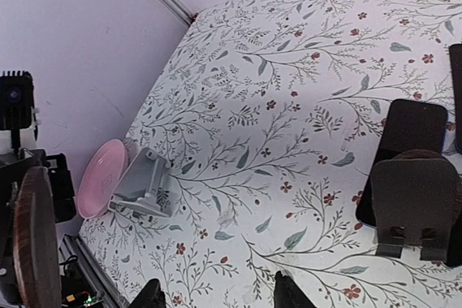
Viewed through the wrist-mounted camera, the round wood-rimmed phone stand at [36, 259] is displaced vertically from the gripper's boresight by 0.010 metres up.
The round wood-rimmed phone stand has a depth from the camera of 0.087 metres.
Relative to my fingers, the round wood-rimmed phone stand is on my left.
